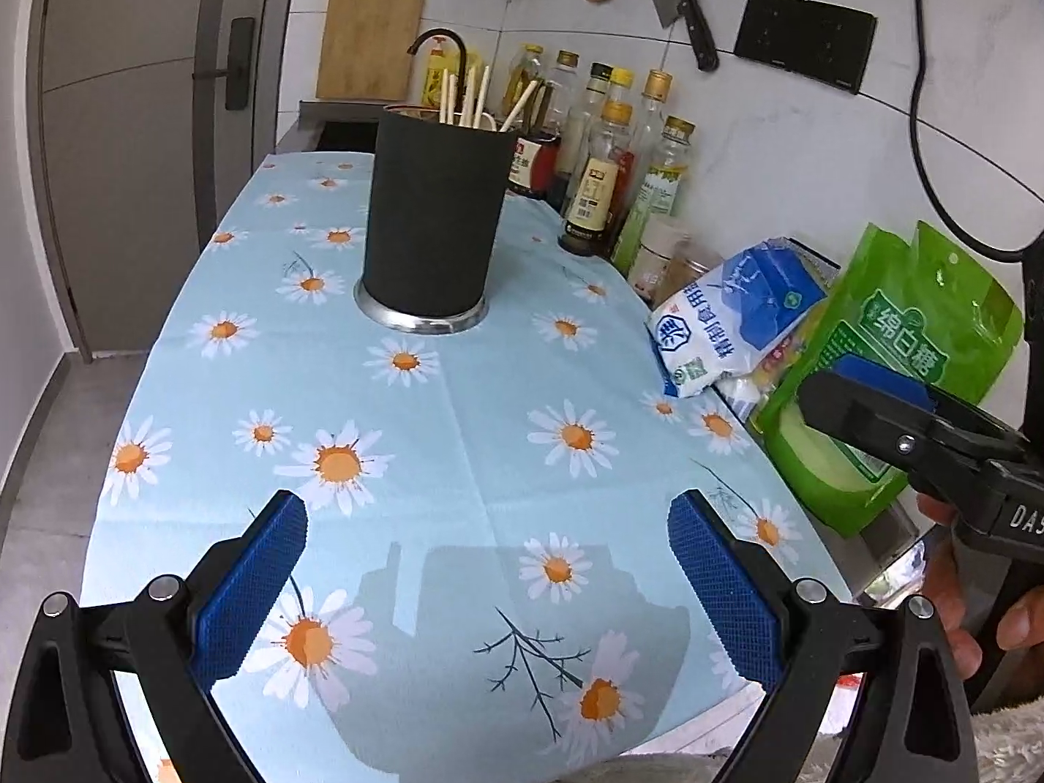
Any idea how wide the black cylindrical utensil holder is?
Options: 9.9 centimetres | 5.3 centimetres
9.9 centimetres
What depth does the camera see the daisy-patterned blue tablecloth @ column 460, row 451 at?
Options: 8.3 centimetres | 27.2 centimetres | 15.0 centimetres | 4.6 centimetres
27.2 centimetres
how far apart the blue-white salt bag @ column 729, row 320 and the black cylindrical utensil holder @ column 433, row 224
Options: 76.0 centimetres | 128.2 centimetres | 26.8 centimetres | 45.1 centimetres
26.8 centimetres
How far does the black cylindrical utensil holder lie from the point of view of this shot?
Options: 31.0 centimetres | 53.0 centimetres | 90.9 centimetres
31.0 centimetres
